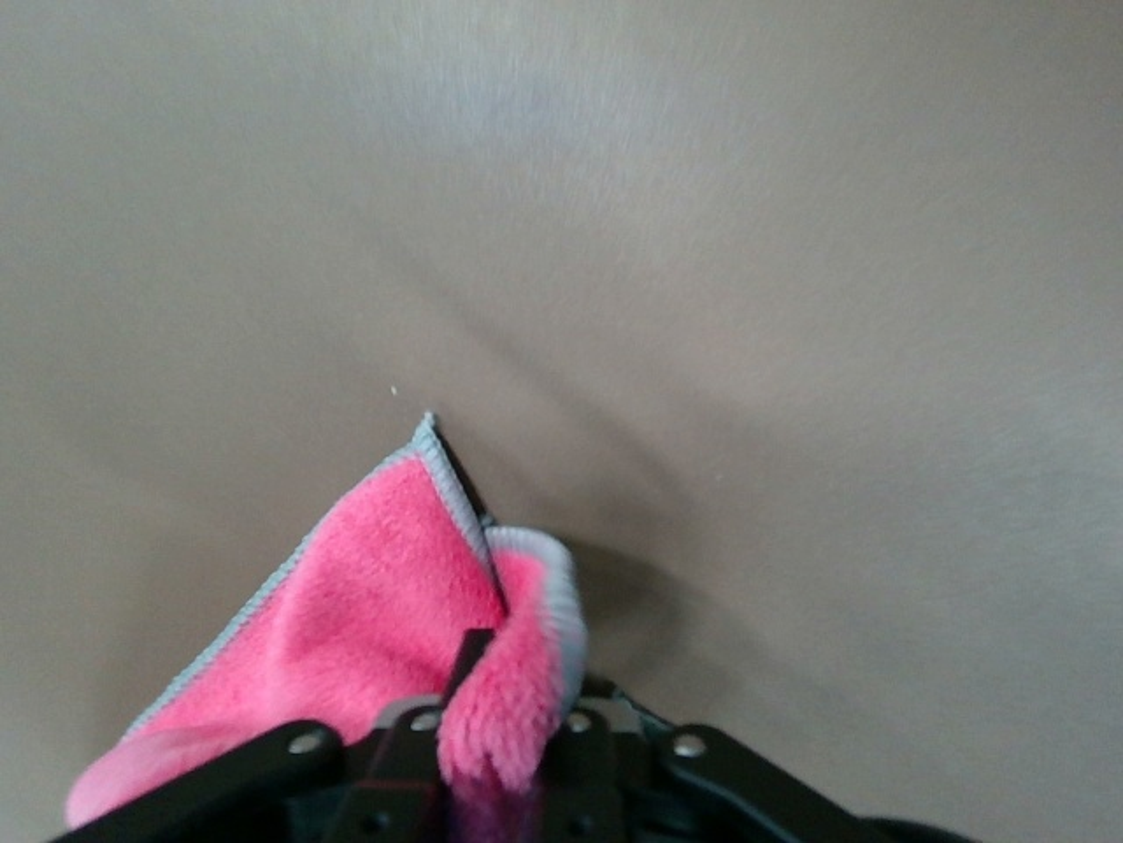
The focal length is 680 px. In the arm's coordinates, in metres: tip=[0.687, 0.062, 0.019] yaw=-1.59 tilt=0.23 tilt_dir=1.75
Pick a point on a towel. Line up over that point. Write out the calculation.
Towel: at (378, 622)
Going straight down, the gripper lands at: (543, 629)
Offset right in the picture ≈ -0.033 m
Offset up in the picture ≈ 0.013 m
Picture right, in the arm's axes = (cos(yaw), sin(yaw)) = (cos(-1.59), sin(-1.59)) = (-0.019, -1.000)
Picture up, in the arm's axes = (-sin(yaw), cos(yaw)) = (1.000, -0.019)
Move = offset right × picture right + offset up × picture up = -0.033 × (-0.019, -1.000) + 0.013 × (1.000, -0.019) = (0.014, 0.033) m
Target = tip + move = (0.687, 0.062) + (0.014, 0.033) = (0.701, 0.095) m
Distance to move = √(0.014² + 0.033²) = 0.036 m
Lined up before moving (within 0.02 m)? 0.036 ≥ 0.02, so no
